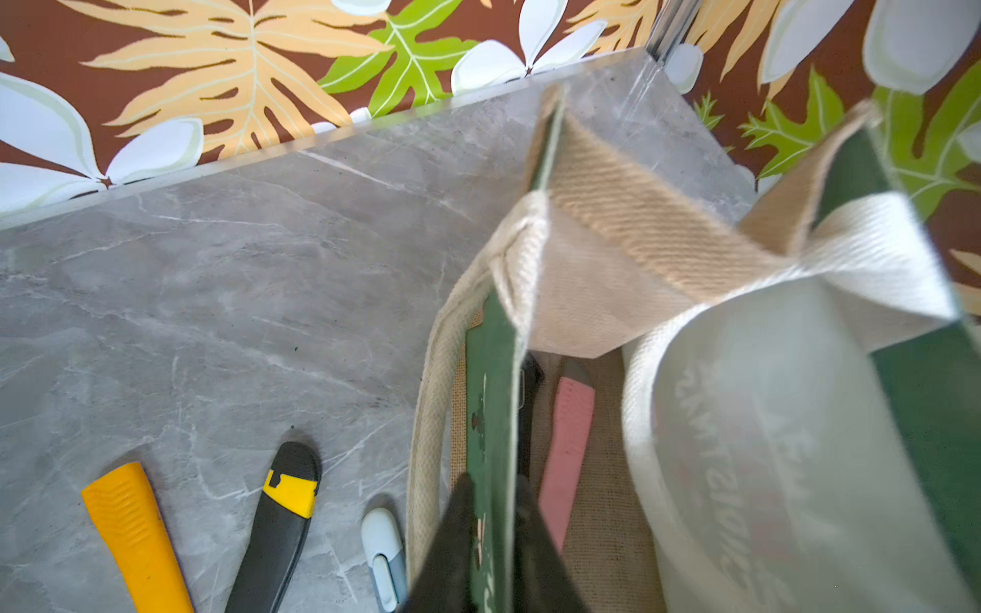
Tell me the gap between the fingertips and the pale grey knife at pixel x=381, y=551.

about 21.7 centimeters

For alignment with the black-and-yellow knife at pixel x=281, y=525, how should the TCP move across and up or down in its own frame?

left 15.1 centimeters; down 16.1 centimeters

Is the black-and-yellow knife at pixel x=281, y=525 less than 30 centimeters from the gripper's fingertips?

yes

